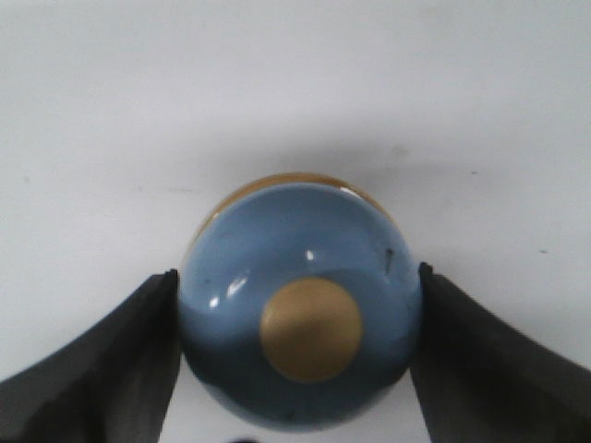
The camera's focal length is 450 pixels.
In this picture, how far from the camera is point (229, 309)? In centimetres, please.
~9.3 centimetres
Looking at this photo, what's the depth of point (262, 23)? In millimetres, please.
~173 millimetres
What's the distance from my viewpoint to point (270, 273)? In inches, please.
~3.7 inches
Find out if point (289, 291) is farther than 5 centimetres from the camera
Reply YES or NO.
YES
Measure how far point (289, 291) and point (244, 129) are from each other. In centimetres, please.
~9.4 centimetres
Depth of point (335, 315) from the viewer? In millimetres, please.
~91 millimetres
